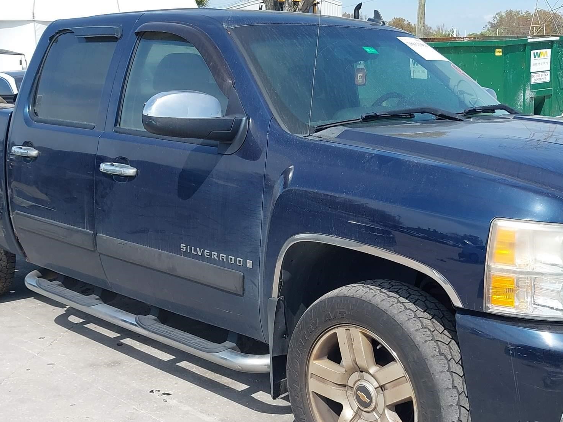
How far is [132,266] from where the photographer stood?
13.6 ft

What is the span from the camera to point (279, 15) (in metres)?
4.15

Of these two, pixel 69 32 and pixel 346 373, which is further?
pixel 69 32

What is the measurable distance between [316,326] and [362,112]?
106cm

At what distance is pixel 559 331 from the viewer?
254 cm

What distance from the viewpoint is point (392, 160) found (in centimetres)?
297

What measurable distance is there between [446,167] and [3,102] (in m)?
4.17

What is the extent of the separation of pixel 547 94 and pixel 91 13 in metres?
20.6

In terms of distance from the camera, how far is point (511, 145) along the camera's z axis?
3.10 metres

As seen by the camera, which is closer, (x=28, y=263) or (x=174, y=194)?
(x=174, y=194)

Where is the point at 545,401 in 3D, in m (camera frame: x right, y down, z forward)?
(0.85, 0.62, 2.54)

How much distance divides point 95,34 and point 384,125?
6.23ft

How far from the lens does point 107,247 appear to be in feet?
13.9

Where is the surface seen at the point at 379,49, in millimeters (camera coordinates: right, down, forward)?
(502, -830, 4141)

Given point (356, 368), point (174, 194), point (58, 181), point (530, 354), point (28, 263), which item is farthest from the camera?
point (28, 263)

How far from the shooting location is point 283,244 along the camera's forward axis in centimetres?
328

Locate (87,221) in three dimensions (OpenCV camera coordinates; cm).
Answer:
(-102, 6, 437)

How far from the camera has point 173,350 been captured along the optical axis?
4934 mm

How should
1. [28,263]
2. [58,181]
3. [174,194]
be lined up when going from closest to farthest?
[174,194]
[58,181]
[28,263]

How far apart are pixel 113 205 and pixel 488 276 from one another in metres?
2.19

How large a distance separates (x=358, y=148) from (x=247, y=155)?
0.56 meters

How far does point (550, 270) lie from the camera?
2549mm

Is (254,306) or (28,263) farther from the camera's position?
(28,263)
